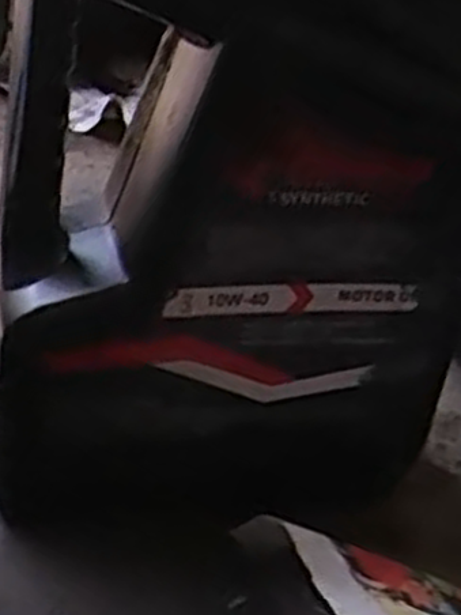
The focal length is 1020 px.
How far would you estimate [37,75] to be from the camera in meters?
0.401

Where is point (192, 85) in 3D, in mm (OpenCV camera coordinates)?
(-15, -87, 398)

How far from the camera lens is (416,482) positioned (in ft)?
1.760

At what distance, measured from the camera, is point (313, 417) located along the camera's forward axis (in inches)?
18.14

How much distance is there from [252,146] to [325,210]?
0.138ft

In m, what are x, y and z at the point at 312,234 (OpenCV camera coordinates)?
(0.032, -0.029, 0.414)

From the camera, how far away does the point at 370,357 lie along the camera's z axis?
451mm

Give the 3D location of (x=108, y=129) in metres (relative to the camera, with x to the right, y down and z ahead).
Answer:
(-0.113, -0.164, 0.931)

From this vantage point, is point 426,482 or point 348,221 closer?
point 348,221

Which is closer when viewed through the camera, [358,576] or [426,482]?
[358,576]

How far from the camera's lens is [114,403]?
17.02 inches

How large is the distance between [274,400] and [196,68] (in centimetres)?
14.9

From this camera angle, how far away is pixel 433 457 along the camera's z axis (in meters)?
0.552

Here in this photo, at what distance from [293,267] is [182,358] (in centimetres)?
6.0

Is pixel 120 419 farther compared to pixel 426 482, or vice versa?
pixel 426 482

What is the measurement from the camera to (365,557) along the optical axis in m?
0.431

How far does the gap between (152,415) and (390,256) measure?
0.395 feet

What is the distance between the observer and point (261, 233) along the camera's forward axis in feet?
1.338

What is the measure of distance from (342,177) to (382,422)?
124 mm

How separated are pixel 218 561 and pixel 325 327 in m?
0.114

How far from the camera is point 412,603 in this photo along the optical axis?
41.5cm
